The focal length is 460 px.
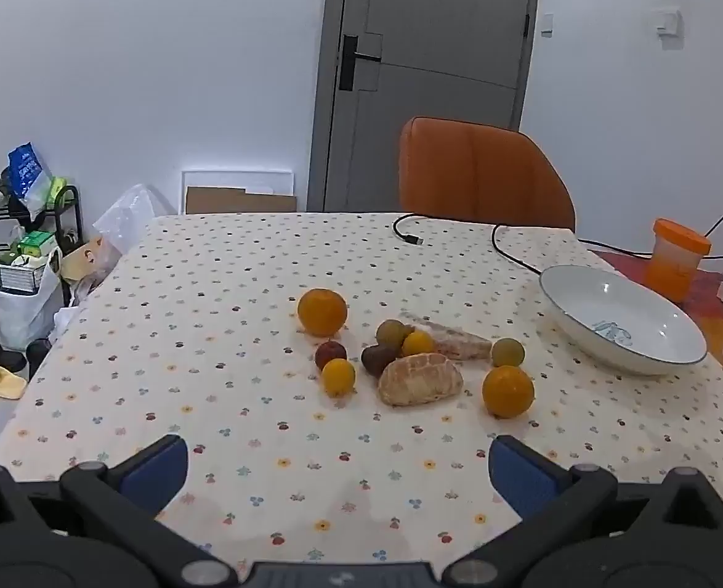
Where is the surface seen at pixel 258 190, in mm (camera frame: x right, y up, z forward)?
(-412, 421, 1793)

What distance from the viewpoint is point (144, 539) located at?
6.1 cm

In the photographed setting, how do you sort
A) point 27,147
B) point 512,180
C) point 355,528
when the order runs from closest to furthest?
point 355,528
point 512,180
point 27,147

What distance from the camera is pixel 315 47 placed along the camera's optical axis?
1620 mm

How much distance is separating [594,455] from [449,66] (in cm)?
179.5

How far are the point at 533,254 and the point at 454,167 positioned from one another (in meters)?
0.296

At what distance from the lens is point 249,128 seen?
1.720 meters

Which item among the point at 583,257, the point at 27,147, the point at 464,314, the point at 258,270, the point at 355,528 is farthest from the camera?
the point at 27,147

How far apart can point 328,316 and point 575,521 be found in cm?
31.4

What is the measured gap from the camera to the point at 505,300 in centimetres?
49.3

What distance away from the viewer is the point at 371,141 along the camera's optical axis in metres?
1.816

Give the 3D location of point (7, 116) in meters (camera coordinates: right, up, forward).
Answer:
(-1.506, 0.811, 1.435)

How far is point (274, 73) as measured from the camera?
1.639 m

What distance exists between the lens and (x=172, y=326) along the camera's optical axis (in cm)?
37.3

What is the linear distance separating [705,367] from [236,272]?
549 millimetres

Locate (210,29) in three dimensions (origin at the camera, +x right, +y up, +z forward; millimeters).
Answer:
(-569, 1043, 1503)

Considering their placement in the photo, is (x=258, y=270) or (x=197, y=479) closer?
(x=197, y=479)

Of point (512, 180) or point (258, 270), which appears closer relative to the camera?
point (258, 270)

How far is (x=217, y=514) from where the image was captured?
21.5 cm

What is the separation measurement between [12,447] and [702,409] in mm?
574

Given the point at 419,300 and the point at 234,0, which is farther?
the point at 234,0

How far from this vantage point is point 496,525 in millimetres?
228

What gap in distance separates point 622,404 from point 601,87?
139.2 centimetres
